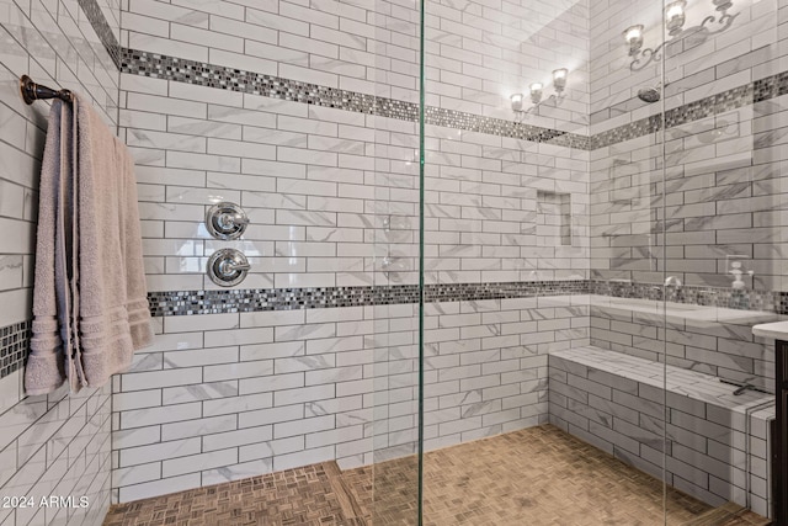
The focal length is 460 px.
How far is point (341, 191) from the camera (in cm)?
198.4
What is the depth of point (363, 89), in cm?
202.7
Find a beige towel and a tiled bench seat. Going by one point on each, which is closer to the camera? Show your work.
Beige towel: pixel (86, 256), depth ≈ 113.5 cm
Tiled bench seat: pixel (645, 410), depth ≈ 151.5 cm
Comparison: 113.5 < 151.5
Closer: beige towel
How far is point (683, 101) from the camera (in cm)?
157.5
